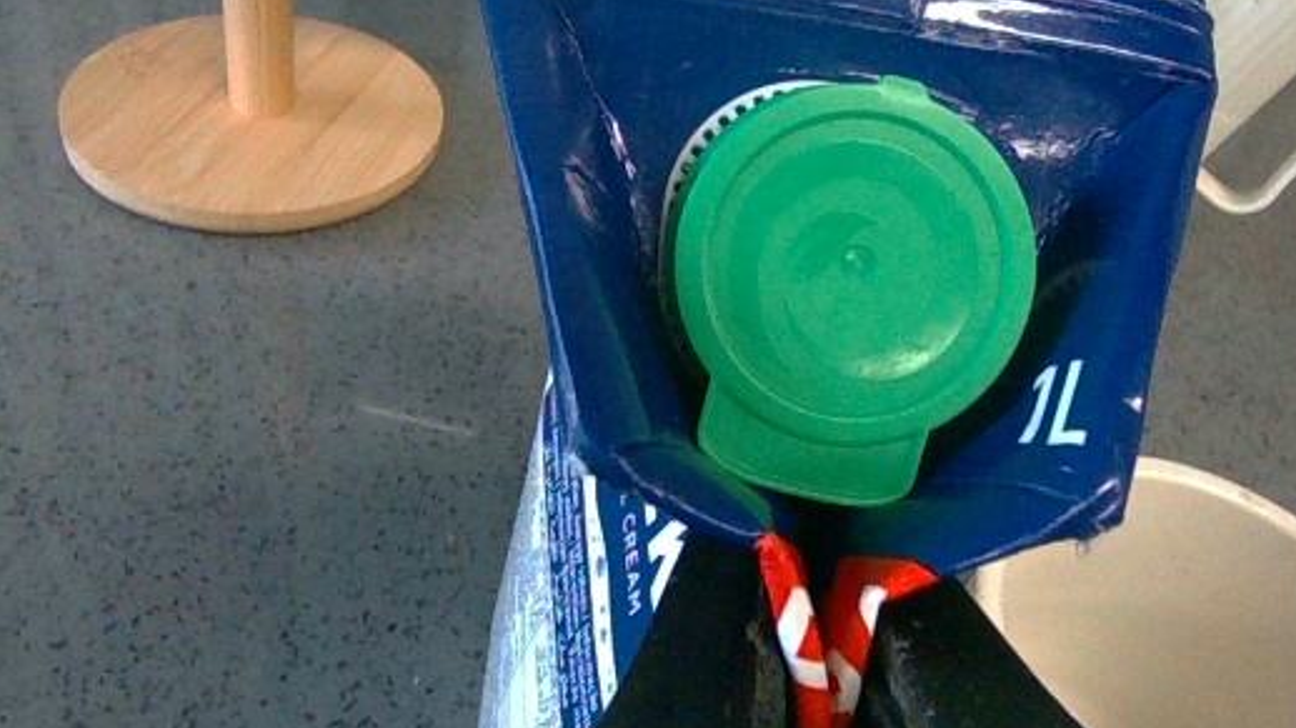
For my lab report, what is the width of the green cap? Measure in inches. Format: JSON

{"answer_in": 1.1}

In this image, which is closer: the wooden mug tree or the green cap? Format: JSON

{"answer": "green cap"}

